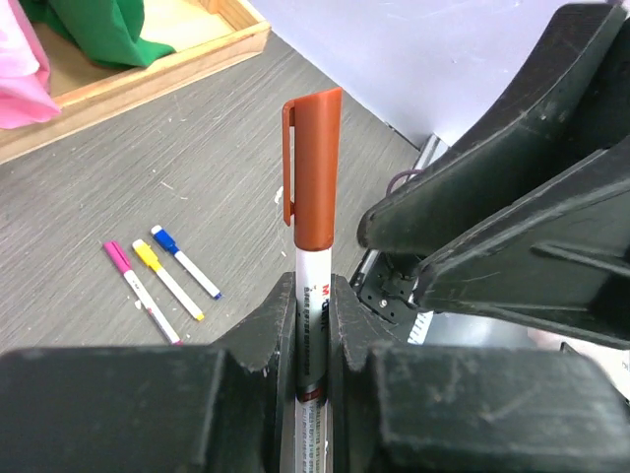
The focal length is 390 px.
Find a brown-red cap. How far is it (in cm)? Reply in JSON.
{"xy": [313, 115], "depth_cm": 9.1}
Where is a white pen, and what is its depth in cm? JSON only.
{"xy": [143, 250], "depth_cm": 42.5}
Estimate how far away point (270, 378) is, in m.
0.067
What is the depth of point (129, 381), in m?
0.033
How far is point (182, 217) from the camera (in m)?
0.474
